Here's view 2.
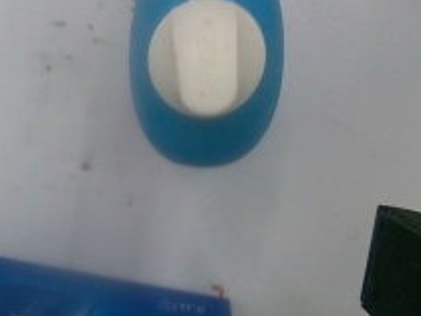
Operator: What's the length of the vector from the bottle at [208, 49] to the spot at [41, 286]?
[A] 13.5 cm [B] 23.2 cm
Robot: [B] 23.2 cm
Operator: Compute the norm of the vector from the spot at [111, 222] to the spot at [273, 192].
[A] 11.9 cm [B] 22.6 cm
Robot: [A] 11.9 cm
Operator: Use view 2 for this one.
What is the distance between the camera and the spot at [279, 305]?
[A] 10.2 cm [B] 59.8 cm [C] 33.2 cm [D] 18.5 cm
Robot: [C] 33.2 cm
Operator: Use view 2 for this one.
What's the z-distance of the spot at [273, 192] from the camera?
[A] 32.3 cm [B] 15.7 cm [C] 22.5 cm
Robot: [A] 32.3 cm
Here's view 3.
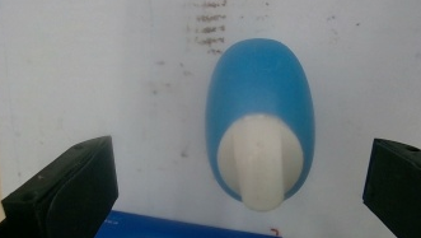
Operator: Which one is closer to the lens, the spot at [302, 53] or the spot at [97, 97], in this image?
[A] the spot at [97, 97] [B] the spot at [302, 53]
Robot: [B] the spot at [302, 53]
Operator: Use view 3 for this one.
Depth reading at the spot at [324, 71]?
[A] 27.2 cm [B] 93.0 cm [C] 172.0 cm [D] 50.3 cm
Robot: [A] 27.2 cm
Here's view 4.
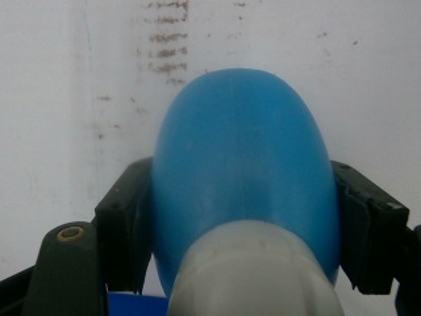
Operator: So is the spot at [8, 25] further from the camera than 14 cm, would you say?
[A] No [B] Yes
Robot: [B] Yes
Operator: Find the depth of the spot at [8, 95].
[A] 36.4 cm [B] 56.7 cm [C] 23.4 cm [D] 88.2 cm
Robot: [C] 23.4 cm
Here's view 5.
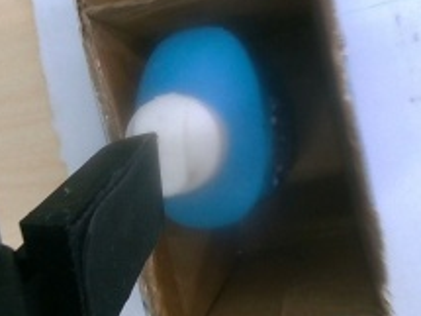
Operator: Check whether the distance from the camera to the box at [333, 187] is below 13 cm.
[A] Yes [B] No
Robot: [B] No
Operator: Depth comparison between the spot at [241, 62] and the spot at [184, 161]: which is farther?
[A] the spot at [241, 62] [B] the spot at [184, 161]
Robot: [A] the spot at [241, 62]
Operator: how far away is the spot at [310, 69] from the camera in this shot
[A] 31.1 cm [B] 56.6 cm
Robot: [A] 31.1 cm
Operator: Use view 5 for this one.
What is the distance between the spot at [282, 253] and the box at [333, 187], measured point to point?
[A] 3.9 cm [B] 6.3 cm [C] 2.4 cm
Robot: [B] 6.3 cm
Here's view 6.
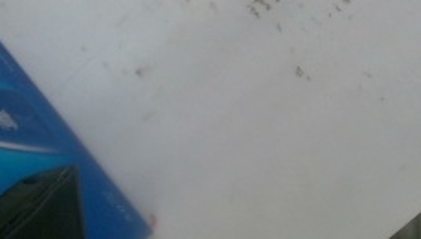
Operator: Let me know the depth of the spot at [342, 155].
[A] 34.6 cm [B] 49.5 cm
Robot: [A] 34.6 cm
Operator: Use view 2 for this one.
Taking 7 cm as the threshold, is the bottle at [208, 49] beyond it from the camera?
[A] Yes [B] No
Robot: [A] Yes
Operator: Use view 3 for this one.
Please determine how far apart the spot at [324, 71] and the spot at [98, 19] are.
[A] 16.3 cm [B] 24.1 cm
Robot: [B] 24.1 cm
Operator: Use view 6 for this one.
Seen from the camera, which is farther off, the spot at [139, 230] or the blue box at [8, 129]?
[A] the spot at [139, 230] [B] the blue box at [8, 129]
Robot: [A] the spot at [139, 230]
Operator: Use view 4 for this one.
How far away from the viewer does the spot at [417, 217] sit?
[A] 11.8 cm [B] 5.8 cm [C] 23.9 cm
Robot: [C] 23.9 cm
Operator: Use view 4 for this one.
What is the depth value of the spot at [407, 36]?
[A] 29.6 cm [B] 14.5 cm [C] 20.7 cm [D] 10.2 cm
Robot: [C] 20.7 cm
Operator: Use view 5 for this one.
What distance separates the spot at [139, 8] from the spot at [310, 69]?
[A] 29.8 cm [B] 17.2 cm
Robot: [B] 17.2 cm
